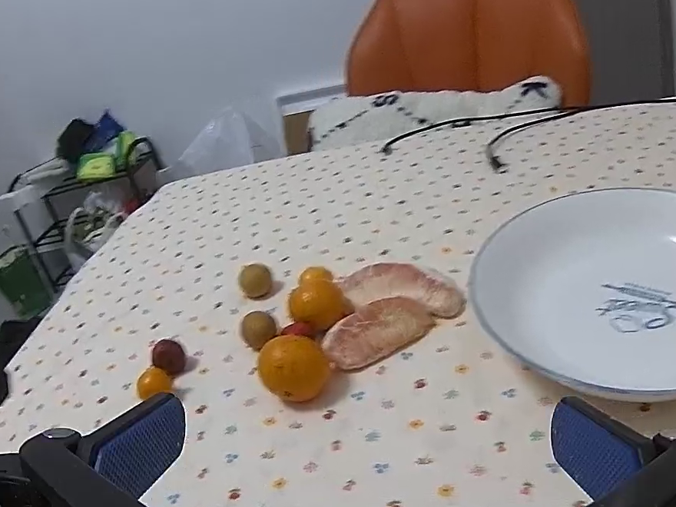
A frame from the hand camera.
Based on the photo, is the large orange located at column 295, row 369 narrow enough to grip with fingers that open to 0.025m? No.
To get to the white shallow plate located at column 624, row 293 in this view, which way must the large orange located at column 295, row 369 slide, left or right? Right.
